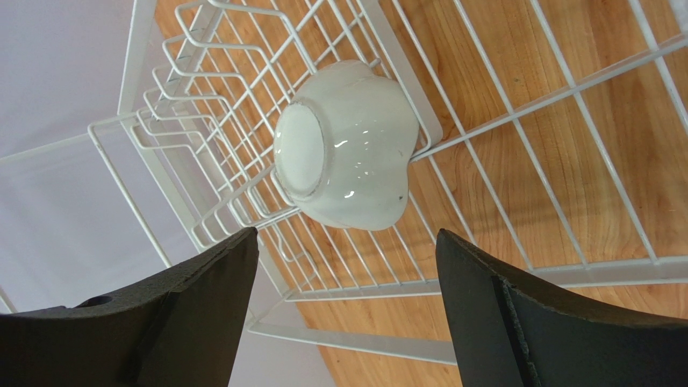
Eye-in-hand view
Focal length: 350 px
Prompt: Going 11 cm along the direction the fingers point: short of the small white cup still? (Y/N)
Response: N

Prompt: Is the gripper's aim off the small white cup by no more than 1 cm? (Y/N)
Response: N

